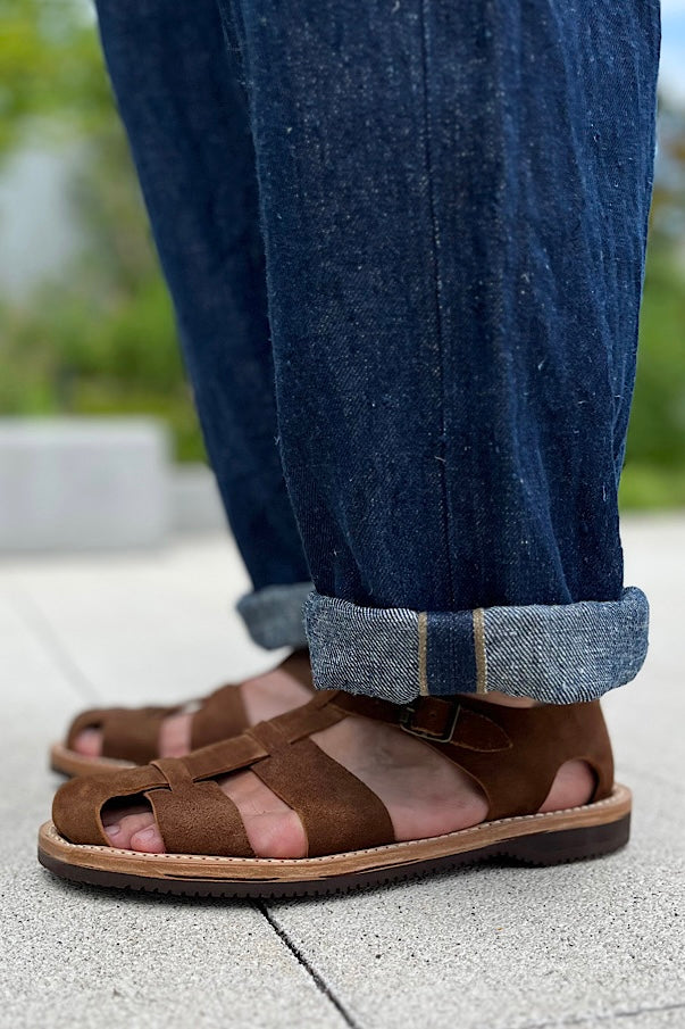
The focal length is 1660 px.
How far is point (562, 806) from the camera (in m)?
0.855
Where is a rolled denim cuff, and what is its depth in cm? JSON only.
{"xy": [478, 648], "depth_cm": 76.6}
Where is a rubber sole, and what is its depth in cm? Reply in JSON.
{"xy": [348, 866], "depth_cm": 81.1}
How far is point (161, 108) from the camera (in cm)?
99.8
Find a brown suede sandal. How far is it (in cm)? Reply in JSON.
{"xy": [343, 805], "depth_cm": 81.5}
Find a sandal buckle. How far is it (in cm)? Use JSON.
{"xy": [423, 729], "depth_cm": 82.8}
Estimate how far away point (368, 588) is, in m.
0.777
